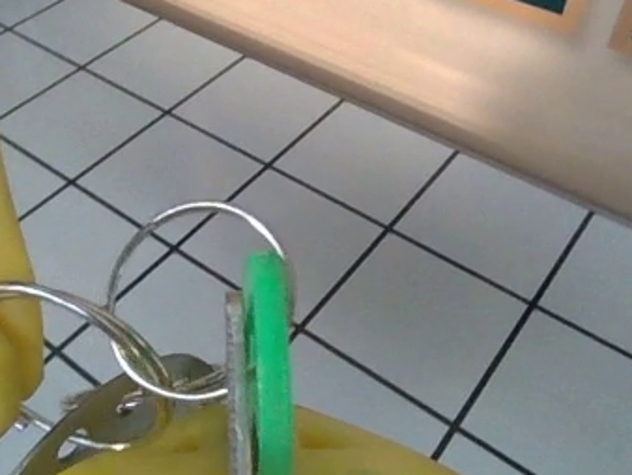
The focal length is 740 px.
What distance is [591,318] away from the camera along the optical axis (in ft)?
1.508

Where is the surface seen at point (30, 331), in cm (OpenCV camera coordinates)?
(-2.9, 0.9, 7.2)

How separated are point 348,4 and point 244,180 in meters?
0.164

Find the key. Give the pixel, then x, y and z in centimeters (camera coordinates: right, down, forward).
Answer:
(268, 358), at (-0.4, 1.0, 6.1)

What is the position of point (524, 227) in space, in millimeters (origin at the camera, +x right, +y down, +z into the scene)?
(137, -8, 507)

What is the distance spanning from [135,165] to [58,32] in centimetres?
20.2

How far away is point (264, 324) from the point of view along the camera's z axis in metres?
0.063

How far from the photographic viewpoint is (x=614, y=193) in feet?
1.747

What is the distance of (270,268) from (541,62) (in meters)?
0.480

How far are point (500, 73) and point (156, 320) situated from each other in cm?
29.2

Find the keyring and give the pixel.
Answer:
(148, 361)

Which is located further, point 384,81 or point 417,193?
point 384,81

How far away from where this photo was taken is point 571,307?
0.464 meters

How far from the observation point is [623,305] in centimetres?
46.8

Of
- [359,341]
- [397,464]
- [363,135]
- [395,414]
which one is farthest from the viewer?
[363,135]

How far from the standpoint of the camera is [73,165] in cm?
52.1

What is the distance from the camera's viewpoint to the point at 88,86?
1.922 feet

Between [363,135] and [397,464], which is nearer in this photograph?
[397,464]

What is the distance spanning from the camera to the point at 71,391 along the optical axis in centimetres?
40.1
